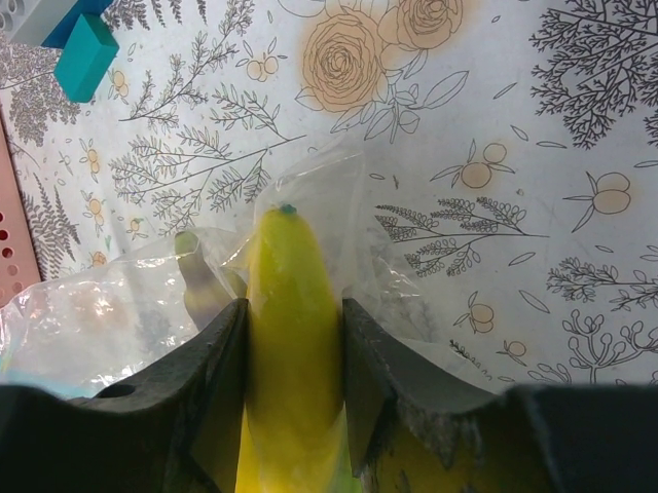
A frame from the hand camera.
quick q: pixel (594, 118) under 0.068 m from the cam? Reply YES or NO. NO
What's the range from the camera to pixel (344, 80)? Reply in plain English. The camera sees pixel (344, 80) at a depth of 0.201 m.
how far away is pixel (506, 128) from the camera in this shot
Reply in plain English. The depth of pixel (506, 128) is 0.176 m.
